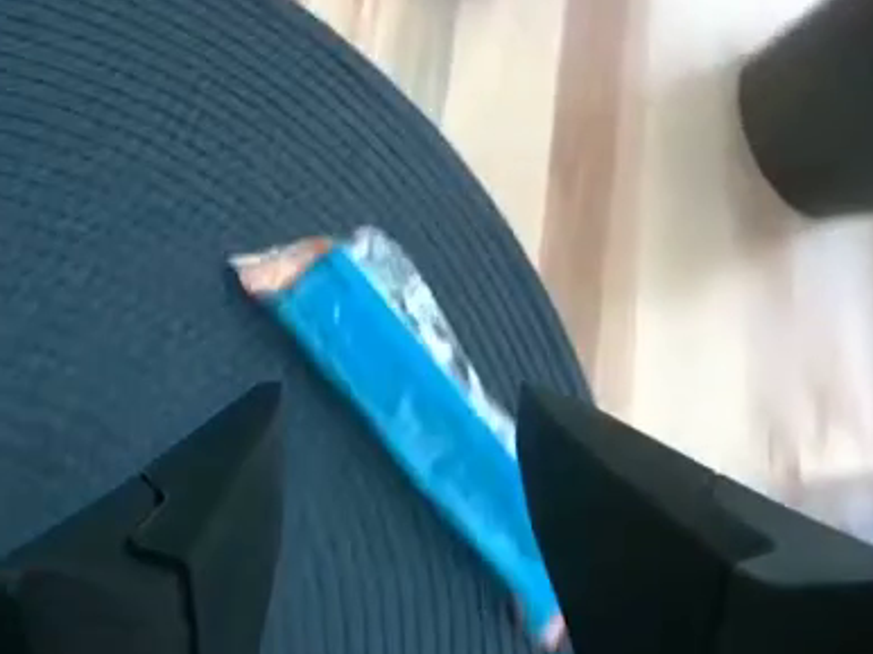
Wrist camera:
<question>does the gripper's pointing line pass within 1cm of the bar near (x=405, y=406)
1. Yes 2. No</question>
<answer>2</answer>
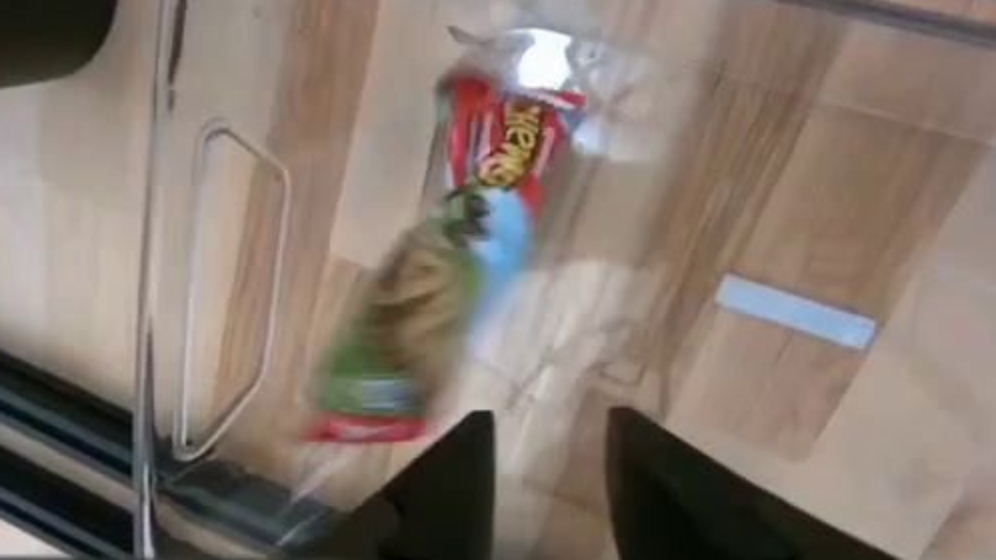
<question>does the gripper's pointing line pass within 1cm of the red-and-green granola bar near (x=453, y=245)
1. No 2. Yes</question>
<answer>1</answer>
